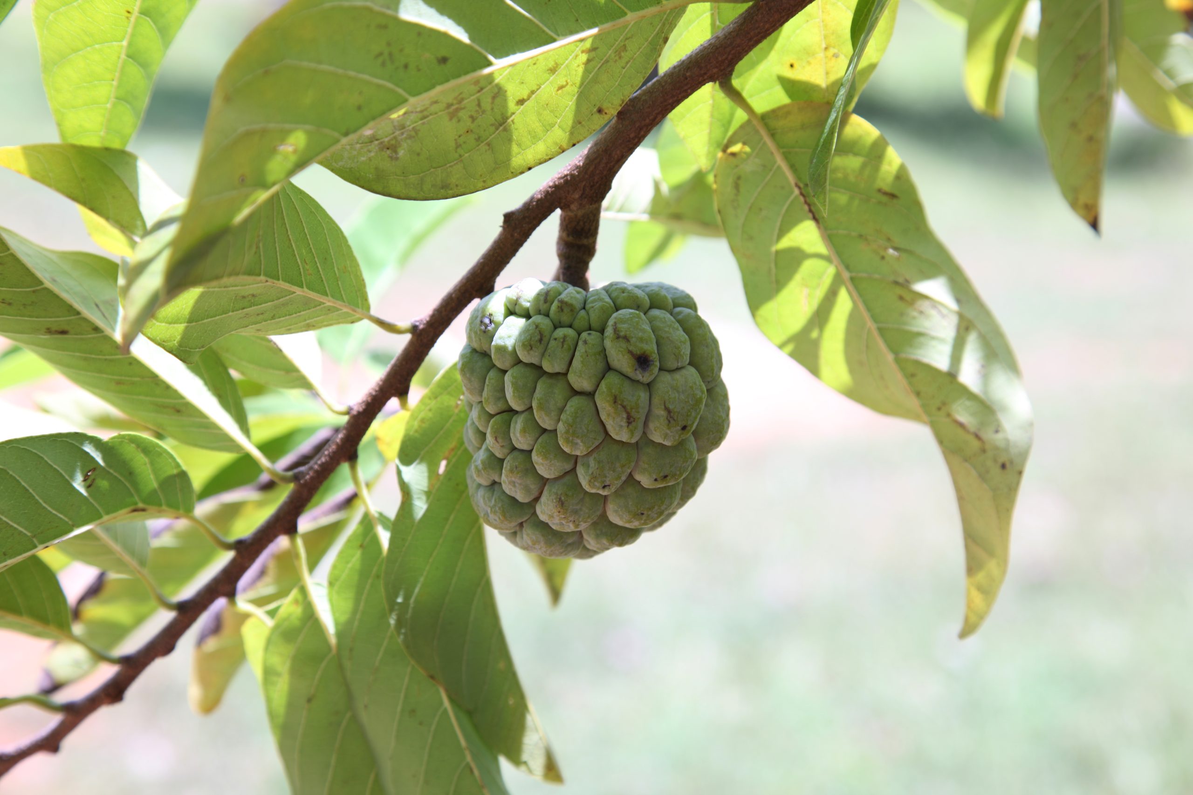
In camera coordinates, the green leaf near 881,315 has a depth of 0.343 m.
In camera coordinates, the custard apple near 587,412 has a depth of 0.300 m.
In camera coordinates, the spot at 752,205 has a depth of 0.340 m.
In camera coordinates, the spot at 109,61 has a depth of 0.314 m.
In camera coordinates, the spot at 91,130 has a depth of 0.316 m.
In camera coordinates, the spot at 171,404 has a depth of 0.350 m.
